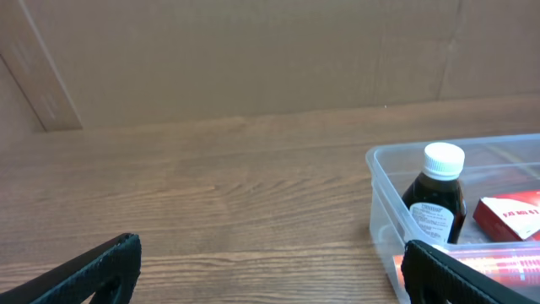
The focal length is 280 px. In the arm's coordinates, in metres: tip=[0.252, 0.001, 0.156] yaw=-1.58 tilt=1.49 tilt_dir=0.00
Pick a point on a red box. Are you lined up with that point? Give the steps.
Red box: at (507, 212)
Where the gripper would land if lowered straight down: below the picture
Error right in the picture ~ 0.229 m
Error up in the picture ~ 0.139 m
Picture right, in the arm's axes = (cos(yaw), sin(yaw)) = (cos(-1.58), sin(-1.58)) = (-0.009, -1.000)
Picture up, in the arm's axes = (-sin(yaw), cos(yaw)) = (1.000, -0.009)
Move = error right * picture right + error up * picture up = 0.229 * (-0.009, -1.000) + 0.139 * (1.000, -0.009) = (0.137, -0.230) m
Goal = tip + move = (0.252, 0.001) + (0.137, -0.230) = (0.389, -0.229) m
Length of the move = sqrt(0.137**2 + (-0.230)**2) = 0.268 m
Lined up (within 0.02 m)? 0.268 >= 0.02, so no
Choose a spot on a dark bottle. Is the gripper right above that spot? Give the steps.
Dark bottle: at (432, 198)
Where the gripper would land if lowered straight down: below the picture
Error right in the picture ~ 0.134 m
Error up in the picture ~ 0.117 m
Picture right, in the arm's axes = (cos(yaw), sin(yaw)) = (cos(-1.58), sin(-1.58)) = (-0.009, -1.000)
Picture up, in the arm's axes = (-sin(yaw), cos(yaw)) = (1.000, -0.009)
Move = error right * picture right + error up * picture up = 0.134 * (-0.009, -1.000) + 0.117 * (1.000, -0.009) = (0.116, -0.135) m
Goal = tip + move = (0.252, 0.001) + (0.116, -0.135) = (0.368, -0.134) m
Length of the move = sqrt(0.116**2 + (-0.135)**2) = 0.178 m
Lined up (within 0.02 m)? 0.178 >= 0.02, so no
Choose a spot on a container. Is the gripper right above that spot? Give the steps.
Container: at (501, 171)
Where the gripper would land if lowered straight down: below the picture
Error right in the picture ~ 0.242 m
Error up in the picture ~ 0.178 m
Picture right, in the arm's axes = (cos(yaw), sin(yaw)) = (cos(-1.58), sin(-1.58)) = (-0.009, -1.000)
Picture up, in the arm's axes = (-sin(yaw), cos(yaw)) = (1.000, -0.009)
Move = error right * picture right + error up * picture up = 0.242 * (-0.009, -1.000) + 0.178 * (1.000, -0.009) = (0.176, -0.244) m
Goal = tip + move = (0.252, 0.001) + (0.176, -0.244) = (0.428, -0.243) m
Length of the move = sqrt(0.176**2 + (-0.244)**2) = 0.301 m
Lined up (within 0.02 m)? 0.301 >= 0.02, so no
